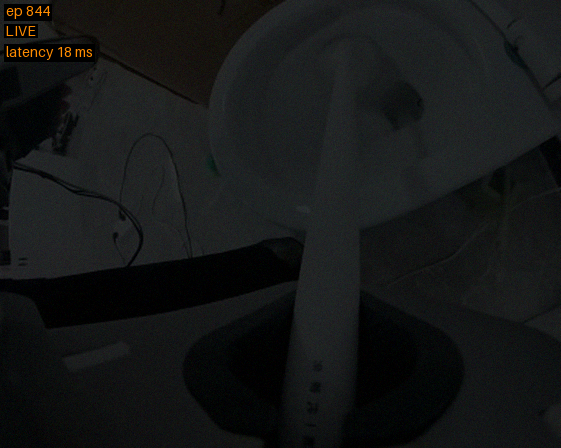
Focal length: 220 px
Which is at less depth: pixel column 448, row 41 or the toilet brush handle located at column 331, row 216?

The toilet brush handle located at column 331, row 216

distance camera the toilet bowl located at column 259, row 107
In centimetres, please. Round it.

32 cm

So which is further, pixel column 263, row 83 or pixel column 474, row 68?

Pixel column 263, row 83

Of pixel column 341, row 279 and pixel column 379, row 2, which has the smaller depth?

Pixel column 341, row 279

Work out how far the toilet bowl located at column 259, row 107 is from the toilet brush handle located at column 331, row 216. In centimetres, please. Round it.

30 cm

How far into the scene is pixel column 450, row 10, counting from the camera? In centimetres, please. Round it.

13 cm

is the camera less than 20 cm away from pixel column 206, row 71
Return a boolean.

False

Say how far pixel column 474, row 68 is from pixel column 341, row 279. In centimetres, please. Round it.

29 cm

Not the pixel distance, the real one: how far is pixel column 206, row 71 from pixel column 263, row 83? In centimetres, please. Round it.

24 cm

